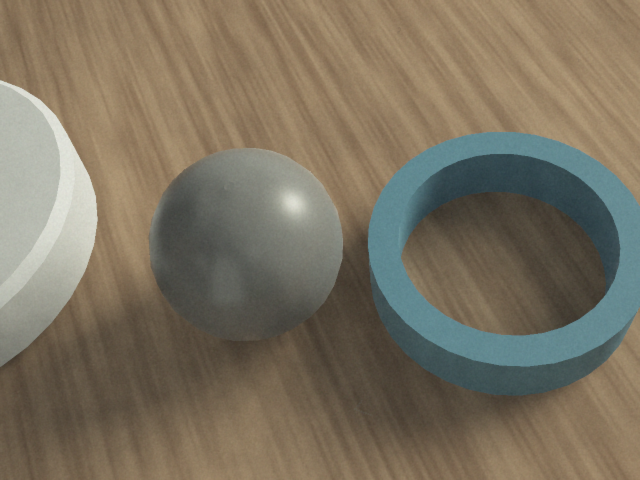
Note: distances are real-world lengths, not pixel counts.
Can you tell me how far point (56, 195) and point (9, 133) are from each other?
0.040 m

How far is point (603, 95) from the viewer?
34.6 centimetres

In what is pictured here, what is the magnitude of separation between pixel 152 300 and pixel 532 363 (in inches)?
5.64

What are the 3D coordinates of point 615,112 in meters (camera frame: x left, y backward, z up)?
(-0.125, -0.340, 0.054)

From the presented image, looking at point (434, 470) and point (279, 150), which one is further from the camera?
point (279, 150)

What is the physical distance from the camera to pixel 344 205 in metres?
0.326

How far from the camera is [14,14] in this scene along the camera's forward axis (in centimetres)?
41.0

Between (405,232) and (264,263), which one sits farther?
(405,232)

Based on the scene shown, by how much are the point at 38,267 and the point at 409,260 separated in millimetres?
136

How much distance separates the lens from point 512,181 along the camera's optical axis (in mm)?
316

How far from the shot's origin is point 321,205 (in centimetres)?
26.3

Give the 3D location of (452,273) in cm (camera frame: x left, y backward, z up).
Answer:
(-5.0, -30.5, -1.3)

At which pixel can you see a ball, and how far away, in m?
(245, 244), 0.247 m

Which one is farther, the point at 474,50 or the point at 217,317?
the point at 474,50

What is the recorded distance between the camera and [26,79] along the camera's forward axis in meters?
0.383

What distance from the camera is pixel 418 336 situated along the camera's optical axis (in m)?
0.268

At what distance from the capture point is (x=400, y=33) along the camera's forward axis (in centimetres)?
37.8

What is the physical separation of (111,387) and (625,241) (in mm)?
189
